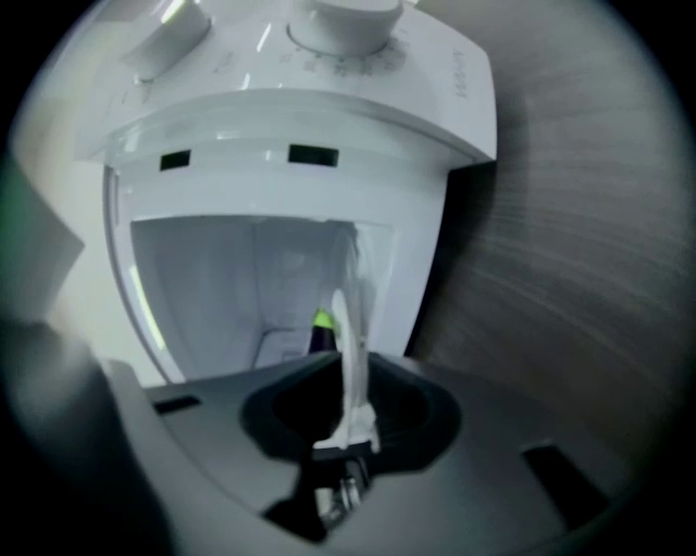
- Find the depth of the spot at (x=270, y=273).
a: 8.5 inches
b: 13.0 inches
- b
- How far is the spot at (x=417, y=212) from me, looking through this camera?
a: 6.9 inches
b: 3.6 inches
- b
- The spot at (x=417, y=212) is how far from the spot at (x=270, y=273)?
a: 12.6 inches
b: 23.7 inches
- a
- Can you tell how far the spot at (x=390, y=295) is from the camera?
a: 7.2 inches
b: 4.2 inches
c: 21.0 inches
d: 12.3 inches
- b
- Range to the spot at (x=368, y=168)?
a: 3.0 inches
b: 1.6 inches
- a
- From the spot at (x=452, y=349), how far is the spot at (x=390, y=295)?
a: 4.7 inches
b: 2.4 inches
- b
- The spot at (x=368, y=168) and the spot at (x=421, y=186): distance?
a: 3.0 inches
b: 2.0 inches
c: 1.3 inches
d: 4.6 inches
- c
